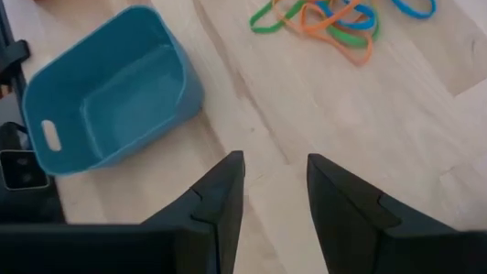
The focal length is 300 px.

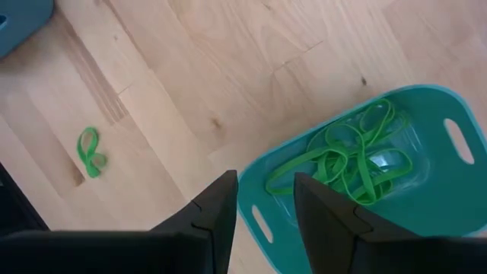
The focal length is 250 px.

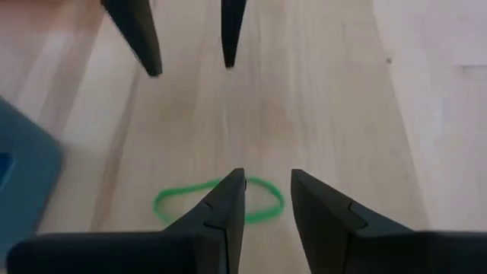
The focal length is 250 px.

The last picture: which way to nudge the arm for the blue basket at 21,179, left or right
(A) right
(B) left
(B) left
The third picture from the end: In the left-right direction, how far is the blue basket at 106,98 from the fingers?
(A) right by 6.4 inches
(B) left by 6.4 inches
(B) left by 6.4 inches
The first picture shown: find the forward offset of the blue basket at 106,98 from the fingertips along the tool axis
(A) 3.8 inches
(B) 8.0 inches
(B) 8.0 inches
